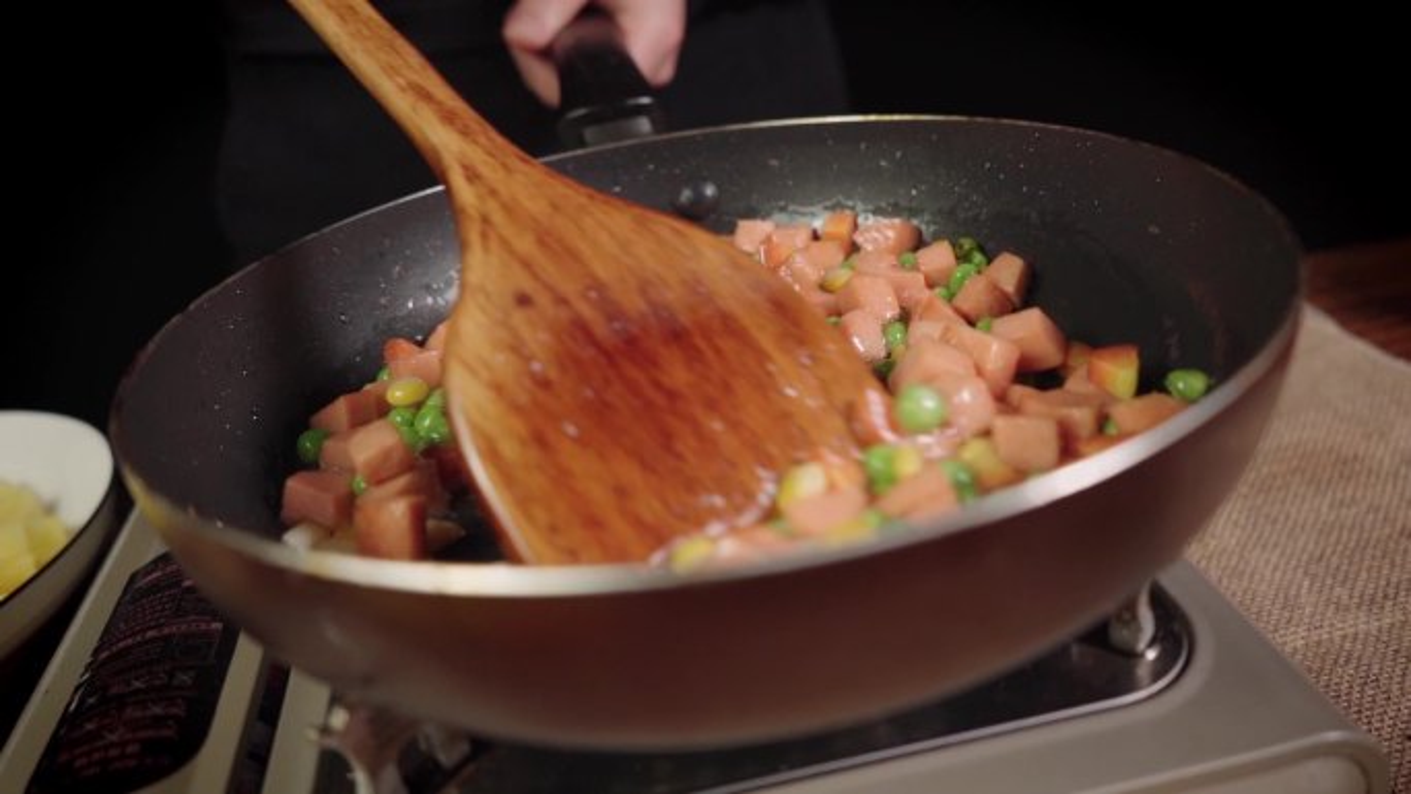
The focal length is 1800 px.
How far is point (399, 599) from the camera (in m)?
0.40
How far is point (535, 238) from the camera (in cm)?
55.5
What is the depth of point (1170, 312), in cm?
57.5
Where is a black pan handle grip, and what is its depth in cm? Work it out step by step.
Position in the image: (601, 87)
Opposite edges: (576, 19), (621, 139)
Span in pixels = √((621 − 576)² + (139 − 19)²) = 128 px
Actual span ≈ 4.7 cm
Distance from the camera = focal length × actual span ÷ span in pixels = 1800 × 4.7 ÷ 128 = 66.1 cm
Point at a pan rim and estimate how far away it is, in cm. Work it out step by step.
Position in the image: (756, 568)
Opposite edges: (161, 526), (1292, 328)
Span in pixels = √((1292 − 161)² + (526 − 328)²) = 1148 px
Actual span ≈ 25.1 cm
Distance from the camera = focal length × actual span ÷ span in pixels = 1800 × 25.1 ÷ 1148 = 39.4 cm
